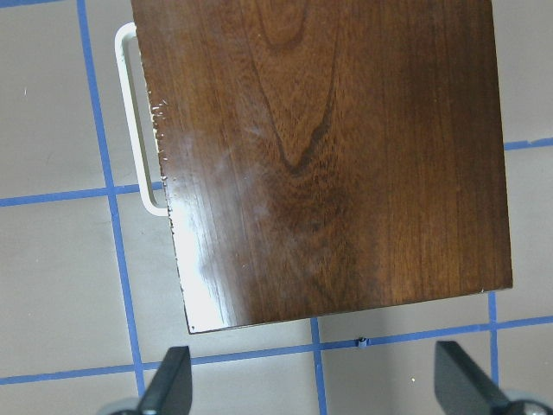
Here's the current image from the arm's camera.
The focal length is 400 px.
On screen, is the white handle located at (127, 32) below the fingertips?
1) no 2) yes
1

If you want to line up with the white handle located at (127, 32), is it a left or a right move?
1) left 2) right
1

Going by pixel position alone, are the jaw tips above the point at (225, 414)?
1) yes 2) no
1

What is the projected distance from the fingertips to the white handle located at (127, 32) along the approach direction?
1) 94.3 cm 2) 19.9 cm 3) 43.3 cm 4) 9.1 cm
2

